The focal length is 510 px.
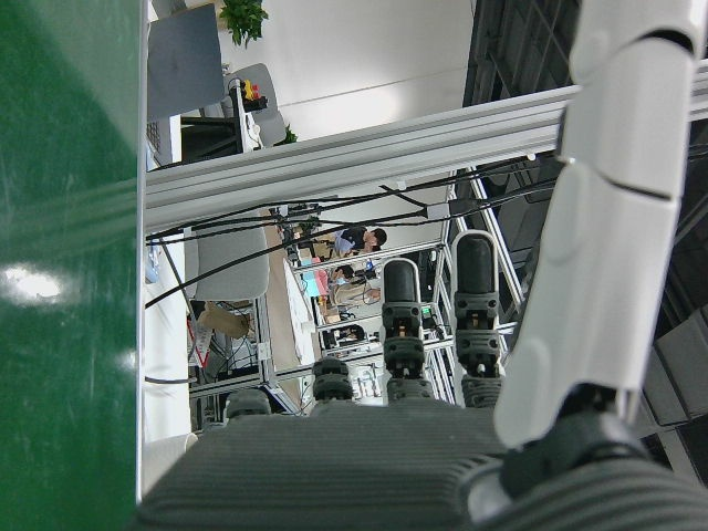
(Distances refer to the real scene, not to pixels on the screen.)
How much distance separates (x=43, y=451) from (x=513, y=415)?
0.642 ft

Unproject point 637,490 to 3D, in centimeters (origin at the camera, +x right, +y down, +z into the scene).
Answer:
(3.9, 3.1, 7.1)

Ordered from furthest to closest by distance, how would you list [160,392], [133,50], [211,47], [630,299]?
[211,47] → [160,392] → [133,50] → [630,299]

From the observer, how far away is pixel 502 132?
55.5 centimetres

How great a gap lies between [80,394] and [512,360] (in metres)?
0.219

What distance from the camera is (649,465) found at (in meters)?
0.075

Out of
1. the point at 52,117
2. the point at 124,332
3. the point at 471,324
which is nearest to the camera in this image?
the point at 471,324

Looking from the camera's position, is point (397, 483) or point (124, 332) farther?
point (124, 332)

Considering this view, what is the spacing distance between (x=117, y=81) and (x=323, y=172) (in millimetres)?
231

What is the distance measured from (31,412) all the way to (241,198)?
0.369m

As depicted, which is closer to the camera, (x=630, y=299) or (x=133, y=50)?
(x=630, y=299)

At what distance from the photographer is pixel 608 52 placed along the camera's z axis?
0.281ft

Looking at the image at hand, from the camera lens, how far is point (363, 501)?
8.3 centimetres

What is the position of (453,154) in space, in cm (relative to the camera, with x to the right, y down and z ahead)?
(10.6, -12.5, 55.9)

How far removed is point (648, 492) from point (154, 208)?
548 mm

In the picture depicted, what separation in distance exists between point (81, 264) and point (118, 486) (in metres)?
0.114

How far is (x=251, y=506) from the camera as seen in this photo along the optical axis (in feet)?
0.271

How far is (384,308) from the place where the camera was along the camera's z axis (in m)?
0.241

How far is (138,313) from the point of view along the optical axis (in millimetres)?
324

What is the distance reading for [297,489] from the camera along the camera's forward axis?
8.6 cm

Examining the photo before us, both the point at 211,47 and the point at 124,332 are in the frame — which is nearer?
the point at 124,332

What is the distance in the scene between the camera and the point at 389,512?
0.270 feet

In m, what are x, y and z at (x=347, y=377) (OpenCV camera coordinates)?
(-0.003, 0.049, 0.231)
